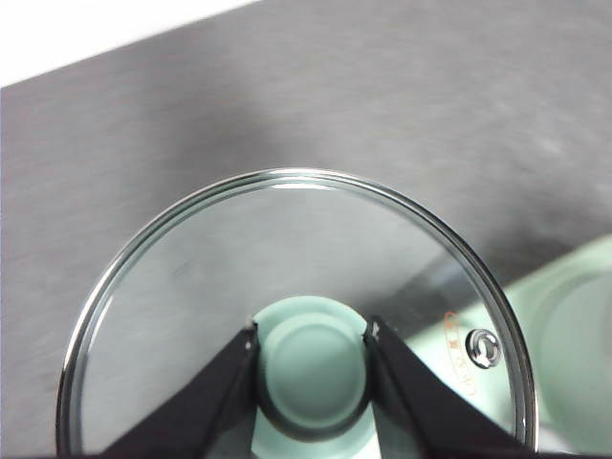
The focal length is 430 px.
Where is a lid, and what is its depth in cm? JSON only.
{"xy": [332, 239], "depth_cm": 36.6}
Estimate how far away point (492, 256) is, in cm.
38.9
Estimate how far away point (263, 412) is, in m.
0.101
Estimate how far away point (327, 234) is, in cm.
36.5
